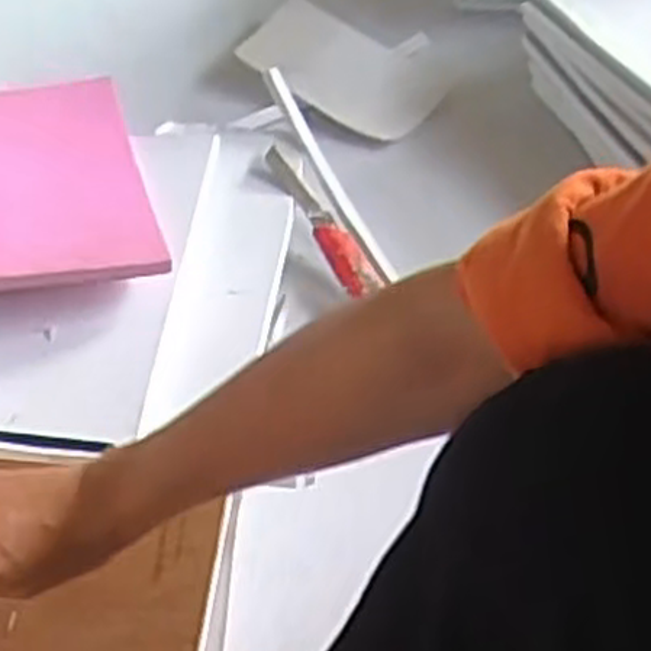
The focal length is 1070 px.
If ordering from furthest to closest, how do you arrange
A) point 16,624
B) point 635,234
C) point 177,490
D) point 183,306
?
point 183,306, point 16,624, point 177,490, point 635,234

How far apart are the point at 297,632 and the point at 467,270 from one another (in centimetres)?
40.7

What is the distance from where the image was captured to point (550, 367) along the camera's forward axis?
34.8 cm

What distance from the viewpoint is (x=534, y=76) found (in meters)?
0.984

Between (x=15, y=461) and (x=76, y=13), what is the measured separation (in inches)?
25.73

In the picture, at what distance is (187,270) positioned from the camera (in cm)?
79.3

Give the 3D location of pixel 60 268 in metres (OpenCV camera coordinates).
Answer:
(-0.191, -0.041, 0.765)

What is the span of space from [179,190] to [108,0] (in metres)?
0.330

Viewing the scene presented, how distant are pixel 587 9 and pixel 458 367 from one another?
2.136 ft

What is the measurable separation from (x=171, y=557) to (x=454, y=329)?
31.3cm

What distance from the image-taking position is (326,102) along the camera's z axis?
103.7 cm

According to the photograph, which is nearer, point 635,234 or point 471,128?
point 635,234

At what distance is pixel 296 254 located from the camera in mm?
869

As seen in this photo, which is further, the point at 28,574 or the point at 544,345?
the point at 28,574

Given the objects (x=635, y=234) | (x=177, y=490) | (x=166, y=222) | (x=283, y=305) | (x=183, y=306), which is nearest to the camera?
(x=635, y=234)

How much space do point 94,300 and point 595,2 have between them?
1.707 ft

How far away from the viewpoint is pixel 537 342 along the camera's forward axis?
1.165ft

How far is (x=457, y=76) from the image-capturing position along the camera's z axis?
1083 mm

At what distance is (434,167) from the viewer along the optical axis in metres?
0.974

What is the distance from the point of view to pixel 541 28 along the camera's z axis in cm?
95.8

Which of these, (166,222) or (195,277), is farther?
(166,222)

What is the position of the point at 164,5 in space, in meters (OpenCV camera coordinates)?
(-0.174, -0.344, 1.165)

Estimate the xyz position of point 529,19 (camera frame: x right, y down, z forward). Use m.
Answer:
(0.177, -0.265, 0.957)
